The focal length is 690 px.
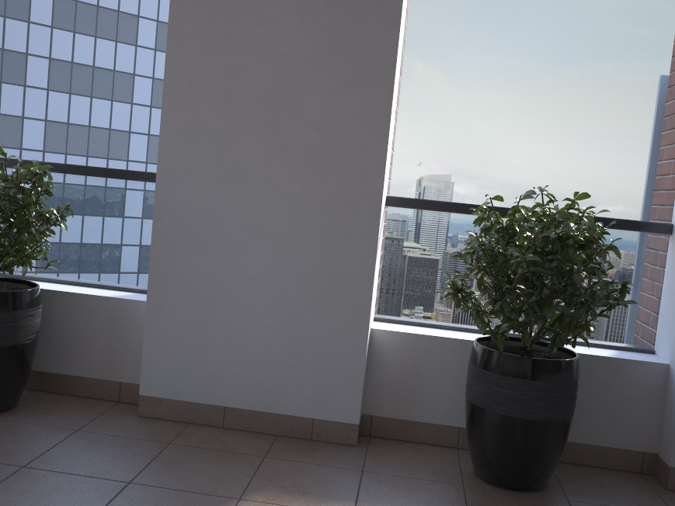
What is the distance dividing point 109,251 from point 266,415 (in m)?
1.17

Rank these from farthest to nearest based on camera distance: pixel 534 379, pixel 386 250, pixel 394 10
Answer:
1. pixel 386 250
2. pixel 394 10
3. pixel 534 379

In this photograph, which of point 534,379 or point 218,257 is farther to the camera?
point 218,257

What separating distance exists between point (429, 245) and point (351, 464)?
107 cm

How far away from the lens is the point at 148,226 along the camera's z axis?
3.41 metres

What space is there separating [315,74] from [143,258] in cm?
128

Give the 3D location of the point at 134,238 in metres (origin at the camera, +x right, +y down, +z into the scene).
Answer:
(-1.01, -0.07, 3.42)

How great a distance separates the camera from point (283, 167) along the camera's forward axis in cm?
296

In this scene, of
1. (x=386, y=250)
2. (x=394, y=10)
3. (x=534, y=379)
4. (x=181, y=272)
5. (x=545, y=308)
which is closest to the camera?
(x=545, y=308)

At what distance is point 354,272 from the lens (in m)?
2.96

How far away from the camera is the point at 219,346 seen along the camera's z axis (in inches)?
120

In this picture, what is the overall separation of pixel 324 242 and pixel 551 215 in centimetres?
95

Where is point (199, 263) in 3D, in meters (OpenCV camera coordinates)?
(-0.61, 0.05, 3.04)

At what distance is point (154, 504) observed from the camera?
2.31 m

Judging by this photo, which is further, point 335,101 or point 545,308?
point 335,101

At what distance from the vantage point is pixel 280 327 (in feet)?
9.89

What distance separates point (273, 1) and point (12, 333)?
178 centimetres

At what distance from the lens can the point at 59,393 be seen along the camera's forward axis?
332cm

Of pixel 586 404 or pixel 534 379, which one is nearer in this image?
pixel 534 379

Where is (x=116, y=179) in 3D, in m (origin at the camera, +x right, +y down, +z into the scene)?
(-1.10, -0.36, 3.41)

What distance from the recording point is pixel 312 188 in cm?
295

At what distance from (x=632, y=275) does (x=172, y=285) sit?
2.09 metres

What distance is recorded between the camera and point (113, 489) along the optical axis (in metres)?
2.39
